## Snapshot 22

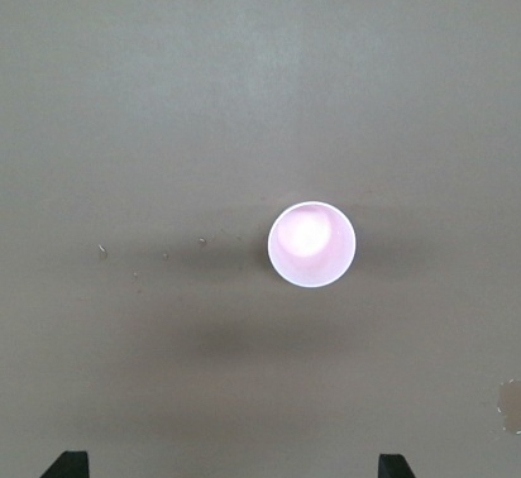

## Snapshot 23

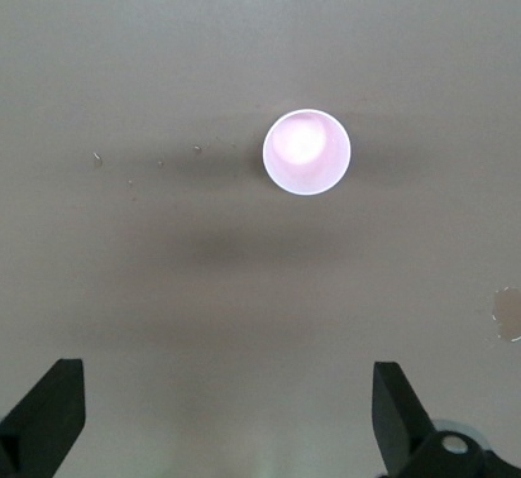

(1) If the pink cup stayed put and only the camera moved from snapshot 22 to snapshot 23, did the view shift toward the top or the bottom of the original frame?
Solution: the bottom
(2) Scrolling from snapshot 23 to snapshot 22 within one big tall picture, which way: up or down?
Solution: up
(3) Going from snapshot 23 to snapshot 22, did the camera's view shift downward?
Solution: no
